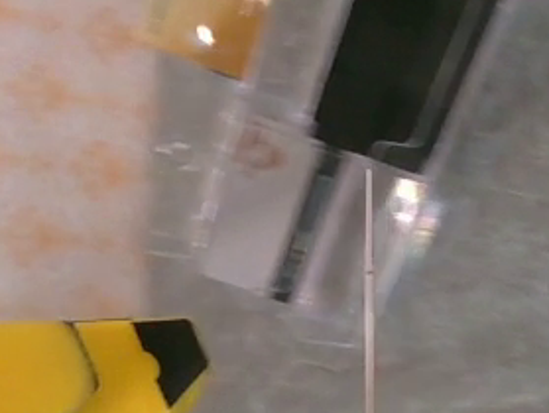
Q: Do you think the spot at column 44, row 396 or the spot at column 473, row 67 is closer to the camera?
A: The spot at column 44, row 396 is closest.
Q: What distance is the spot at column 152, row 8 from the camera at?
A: About 0.374 m from the camera.
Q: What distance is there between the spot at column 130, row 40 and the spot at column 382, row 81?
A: About 0.552 m, straight-line.
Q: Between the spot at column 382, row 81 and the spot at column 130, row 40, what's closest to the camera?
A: The nearer one is the spot at column 382, row 81.
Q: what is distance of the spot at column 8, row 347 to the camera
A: The spot at column 8, row 347 sits about 0.133 m away.
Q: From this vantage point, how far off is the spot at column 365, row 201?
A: 0.368 m from the camera.
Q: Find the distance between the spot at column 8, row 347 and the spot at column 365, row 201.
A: 0.252 m or so.
